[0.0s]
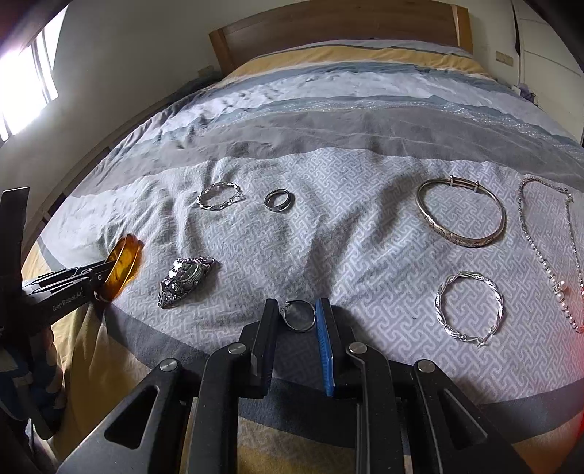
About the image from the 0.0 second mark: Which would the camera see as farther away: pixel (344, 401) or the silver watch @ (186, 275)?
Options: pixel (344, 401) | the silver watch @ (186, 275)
the silver watch @ (186, 275)
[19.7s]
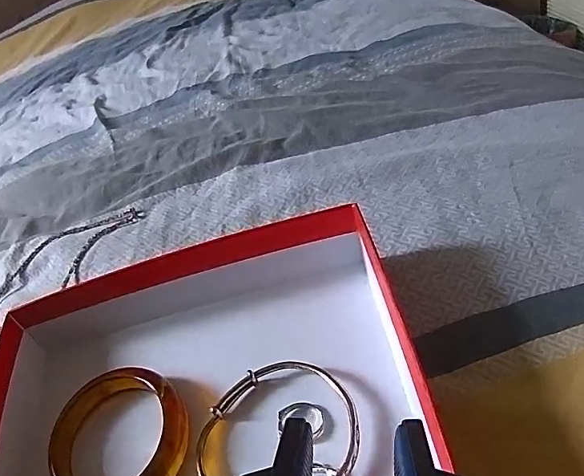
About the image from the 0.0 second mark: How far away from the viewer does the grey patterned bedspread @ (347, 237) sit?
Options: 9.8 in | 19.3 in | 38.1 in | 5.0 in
5.0 in
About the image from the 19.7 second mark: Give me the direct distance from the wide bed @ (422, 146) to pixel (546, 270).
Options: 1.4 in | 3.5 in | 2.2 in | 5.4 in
5.4 in
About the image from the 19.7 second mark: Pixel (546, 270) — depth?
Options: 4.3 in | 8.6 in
8.6 in
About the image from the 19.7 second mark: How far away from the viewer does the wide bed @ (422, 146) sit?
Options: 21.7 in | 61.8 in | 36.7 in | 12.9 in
12.9 in
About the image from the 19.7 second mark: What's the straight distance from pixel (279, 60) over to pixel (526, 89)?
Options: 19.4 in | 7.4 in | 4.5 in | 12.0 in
12.0 in
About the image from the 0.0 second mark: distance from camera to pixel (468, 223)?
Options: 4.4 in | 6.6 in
4.4 in
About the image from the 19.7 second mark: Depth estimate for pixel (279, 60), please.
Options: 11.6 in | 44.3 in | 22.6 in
22.6 in
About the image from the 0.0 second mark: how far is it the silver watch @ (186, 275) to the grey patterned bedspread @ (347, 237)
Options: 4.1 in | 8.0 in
4.1 in
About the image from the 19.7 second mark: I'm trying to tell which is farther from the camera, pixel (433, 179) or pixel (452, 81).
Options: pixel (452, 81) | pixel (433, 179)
pixel (452, 81)
